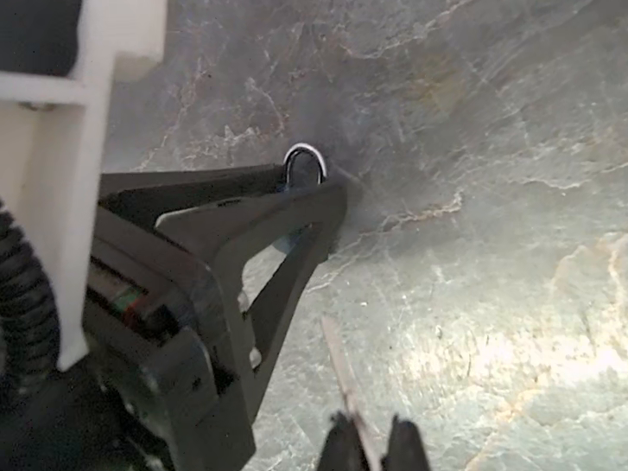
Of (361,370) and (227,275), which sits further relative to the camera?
(361,370)

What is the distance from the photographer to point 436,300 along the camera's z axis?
8.21 inches

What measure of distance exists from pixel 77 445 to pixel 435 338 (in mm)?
117

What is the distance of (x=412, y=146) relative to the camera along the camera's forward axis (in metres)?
0.20

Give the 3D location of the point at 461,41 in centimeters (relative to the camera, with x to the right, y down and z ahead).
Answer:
(4.9, -5.9, 17.8)

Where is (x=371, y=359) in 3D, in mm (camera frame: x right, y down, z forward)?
(24, 42, 234)

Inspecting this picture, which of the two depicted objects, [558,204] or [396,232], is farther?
[396,232]

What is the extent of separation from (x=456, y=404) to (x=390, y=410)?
0.03 m

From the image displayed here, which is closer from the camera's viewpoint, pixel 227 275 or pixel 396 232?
pixel 227 275

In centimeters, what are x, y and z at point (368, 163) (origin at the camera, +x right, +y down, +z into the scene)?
(2.1, -2.6, 21.3)

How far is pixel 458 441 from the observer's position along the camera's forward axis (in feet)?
0.71

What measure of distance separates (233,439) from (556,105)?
0.12 m

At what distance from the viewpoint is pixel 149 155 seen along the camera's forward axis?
0.30 metres

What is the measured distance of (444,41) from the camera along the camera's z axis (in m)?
0.18

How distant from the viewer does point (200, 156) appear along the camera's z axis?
27.1 centimetres

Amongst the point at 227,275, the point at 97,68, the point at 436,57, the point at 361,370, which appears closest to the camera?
the point at 97,68

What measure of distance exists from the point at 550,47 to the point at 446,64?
1.36 inches

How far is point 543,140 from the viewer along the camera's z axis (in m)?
0.17

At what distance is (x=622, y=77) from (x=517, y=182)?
0.141 feet

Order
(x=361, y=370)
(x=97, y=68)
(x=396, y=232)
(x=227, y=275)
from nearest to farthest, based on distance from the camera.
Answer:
(x=97, y=68), (x=227, y=275), (x=396, y=232), (x=361, y=370)

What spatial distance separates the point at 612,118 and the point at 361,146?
8.8 cm

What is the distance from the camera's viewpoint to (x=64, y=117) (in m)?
0.13

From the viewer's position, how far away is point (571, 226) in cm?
17.1
